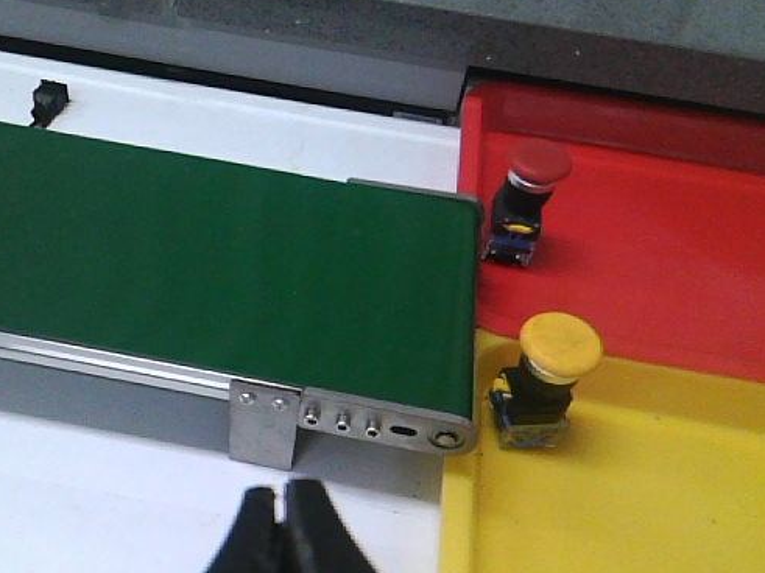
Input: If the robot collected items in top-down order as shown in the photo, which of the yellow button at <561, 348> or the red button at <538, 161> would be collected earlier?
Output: The red button.
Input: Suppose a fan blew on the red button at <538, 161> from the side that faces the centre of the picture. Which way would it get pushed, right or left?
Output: Right.
